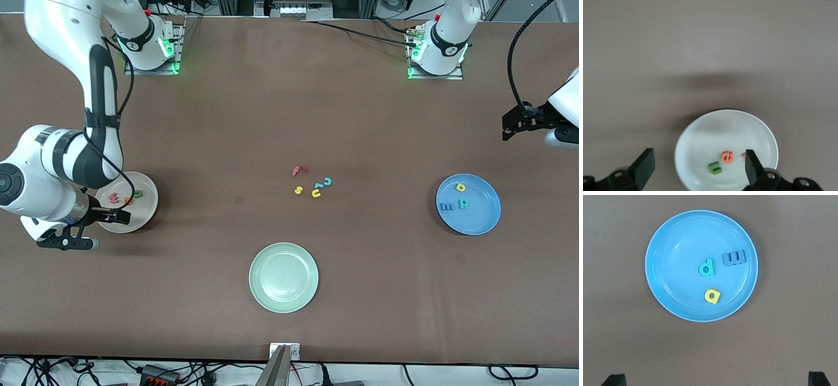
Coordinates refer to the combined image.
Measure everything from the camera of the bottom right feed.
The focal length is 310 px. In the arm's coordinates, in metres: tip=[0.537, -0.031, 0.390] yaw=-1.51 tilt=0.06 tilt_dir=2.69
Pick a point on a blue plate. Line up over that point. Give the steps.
Blue plate: at (675, 270)
Spot straight below the gripper: (738, 267)
Offset right in the image ≈ -0.114 m
Offset up in the image ≈ -0.004 m
Image right, in the arm's axes = (cos(yaw), sin(yaw)) = (cos(-1.51), sin(-1.51)) = (0.061, -0.998)
Image up, in the arm's axes = (-sin(yaw), cos(yaw)) = (0.998, 0.061)
Move = offset right × image right + offset up × image up = -0.114 × (0.061, -0.998) + (-0.004) × (0.998, 0.061) = (-0.011, 0.114) m
Target = tip + move = (0.537, -0.031) + (-0.011, 0.114) = (0.526, 0.083) m
Distance to move = √((-0.011)² + 0.114²) = 0.115 m
Already lined up (within 0.02 m)? 0.115 ≥ 0.02, so no
